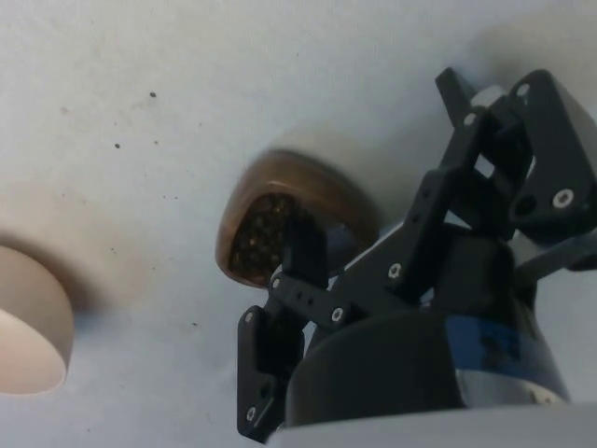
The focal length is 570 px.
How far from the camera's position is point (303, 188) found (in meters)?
0.257

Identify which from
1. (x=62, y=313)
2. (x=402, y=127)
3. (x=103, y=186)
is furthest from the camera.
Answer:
(x=62, y=313)

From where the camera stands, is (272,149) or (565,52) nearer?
(565,52)

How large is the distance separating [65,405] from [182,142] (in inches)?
13.65

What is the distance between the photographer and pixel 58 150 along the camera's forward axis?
290mm

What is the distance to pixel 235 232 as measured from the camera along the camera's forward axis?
0.932 feet

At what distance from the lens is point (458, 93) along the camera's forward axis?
0.731ft

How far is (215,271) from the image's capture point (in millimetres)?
345

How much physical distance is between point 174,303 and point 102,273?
50 millimetres

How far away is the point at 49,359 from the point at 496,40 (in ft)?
1.087

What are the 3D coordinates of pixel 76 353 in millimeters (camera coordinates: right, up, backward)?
(-172, -92, -441)

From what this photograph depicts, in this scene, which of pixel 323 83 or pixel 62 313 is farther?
pixel 62 313

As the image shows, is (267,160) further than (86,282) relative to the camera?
No

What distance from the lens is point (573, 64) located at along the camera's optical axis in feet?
0.727

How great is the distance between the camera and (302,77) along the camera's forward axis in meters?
0.241

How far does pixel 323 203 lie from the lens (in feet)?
0.852

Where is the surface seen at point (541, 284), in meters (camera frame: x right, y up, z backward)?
(0.134, -0.028, -0.317)

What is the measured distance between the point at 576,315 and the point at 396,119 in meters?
0.175

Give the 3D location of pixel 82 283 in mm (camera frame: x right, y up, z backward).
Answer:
(-142, -32, -372)

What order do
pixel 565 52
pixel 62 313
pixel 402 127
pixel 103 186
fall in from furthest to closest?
pixel 62 313
pixel 103 186
pixel 402 127
pixel 565 52

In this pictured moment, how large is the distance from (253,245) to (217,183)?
3.9 cm

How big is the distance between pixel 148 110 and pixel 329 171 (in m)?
0.090

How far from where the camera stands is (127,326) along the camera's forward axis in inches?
15.90
